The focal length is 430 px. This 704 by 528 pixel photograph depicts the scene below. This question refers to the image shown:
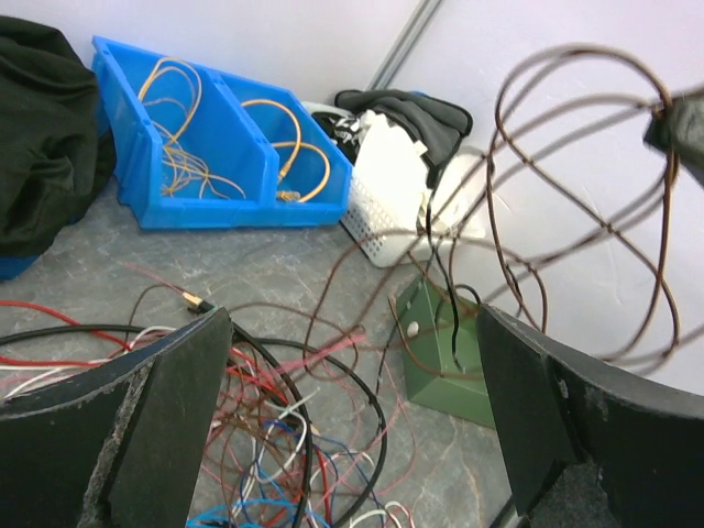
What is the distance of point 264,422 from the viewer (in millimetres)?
405

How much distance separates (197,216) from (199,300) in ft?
0.35

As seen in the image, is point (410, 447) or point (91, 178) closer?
point (91, 178)

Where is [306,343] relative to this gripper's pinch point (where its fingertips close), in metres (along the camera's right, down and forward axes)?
(-0.059, 0.073, 0.356)

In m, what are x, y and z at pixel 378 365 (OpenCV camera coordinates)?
(0.026, 0.128, 0.550)

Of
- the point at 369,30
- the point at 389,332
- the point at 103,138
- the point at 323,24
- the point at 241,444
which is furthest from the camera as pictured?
the point at 369,30

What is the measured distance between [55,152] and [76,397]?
13.80 inches

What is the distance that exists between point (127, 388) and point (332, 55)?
0.81 meters

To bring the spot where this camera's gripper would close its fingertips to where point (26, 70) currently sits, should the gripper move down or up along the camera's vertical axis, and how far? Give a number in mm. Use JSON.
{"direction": "up", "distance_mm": 179}

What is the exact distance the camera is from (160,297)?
443mm

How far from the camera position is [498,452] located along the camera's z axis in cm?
56.0

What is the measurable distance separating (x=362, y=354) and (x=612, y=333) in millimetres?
423

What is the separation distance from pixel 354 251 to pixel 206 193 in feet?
0.81

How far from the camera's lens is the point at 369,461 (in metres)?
0.44

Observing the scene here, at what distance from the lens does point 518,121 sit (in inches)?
29.40

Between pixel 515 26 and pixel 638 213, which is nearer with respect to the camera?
pixel 638 213

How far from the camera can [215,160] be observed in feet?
1.99

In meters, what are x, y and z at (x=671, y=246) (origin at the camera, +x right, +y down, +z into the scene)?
(0.458, -0.027, 0.622)

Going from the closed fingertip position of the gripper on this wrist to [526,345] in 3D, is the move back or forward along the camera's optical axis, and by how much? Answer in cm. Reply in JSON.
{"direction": "back", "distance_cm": 4.4}

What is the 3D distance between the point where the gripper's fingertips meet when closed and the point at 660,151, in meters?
0.12

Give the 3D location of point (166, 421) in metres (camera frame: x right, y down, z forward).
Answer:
(-0.045, 0.037, 0.100)

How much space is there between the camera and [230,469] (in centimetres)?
36.0

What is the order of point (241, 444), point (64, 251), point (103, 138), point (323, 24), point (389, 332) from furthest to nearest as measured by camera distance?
point (323, 24), point (389, 332), point (103, 138), point (64, 251), point (241, 444)

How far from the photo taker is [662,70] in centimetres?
60.9

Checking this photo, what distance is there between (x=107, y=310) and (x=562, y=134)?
696 mm

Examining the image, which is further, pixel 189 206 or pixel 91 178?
pixel 189 206

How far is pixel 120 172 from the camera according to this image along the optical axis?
0.48 m
